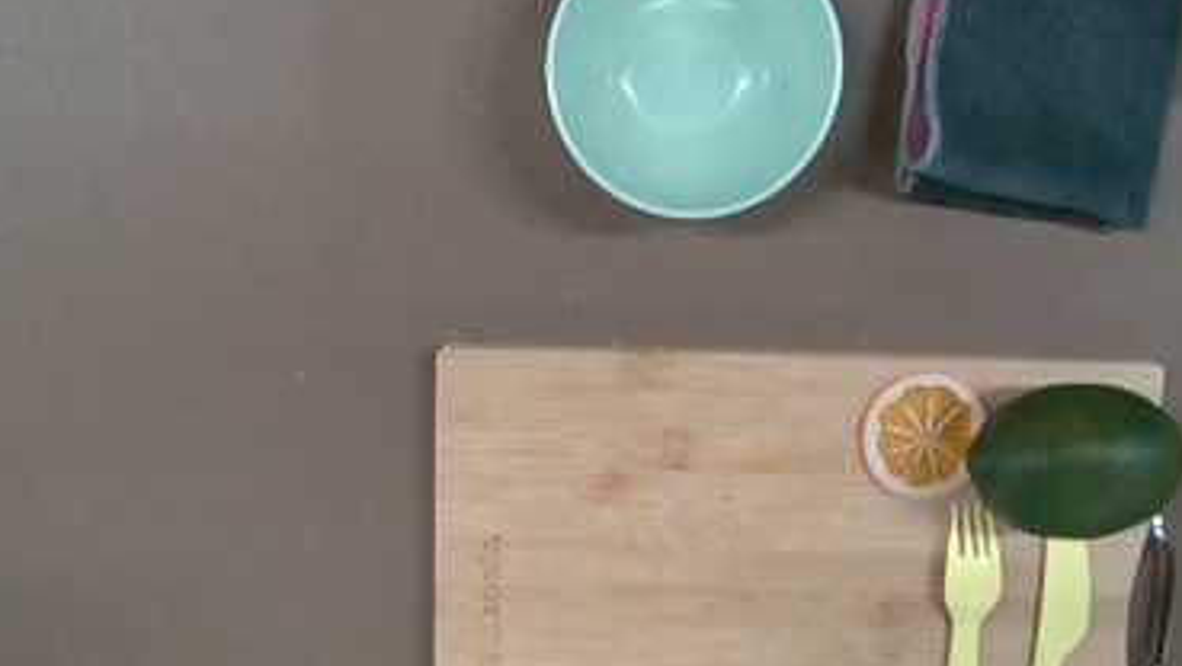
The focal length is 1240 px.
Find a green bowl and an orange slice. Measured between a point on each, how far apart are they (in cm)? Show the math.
Green bowl: at (696, 33), depth ≈ 53.7 cm
Orange slice: at (924, 421), depth ≈ 55.7 cm
Gap in the image plane ≈ 19.9 cm
Depth gap = 55.7 - 53.7 = 2.0 cm
Straight-line distance = sqrt(gap in the image plane^2 + depth gap^2) = sqrt(19.9^2 + 2.0^2) = 20.0 cm
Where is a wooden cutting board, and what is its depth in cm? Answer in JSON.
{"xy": [696, 629], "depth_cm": 58.2}
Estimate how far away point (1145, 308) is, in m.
0.565
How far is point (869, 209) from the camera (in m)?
0.562
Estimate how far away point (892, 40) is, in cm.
54.9
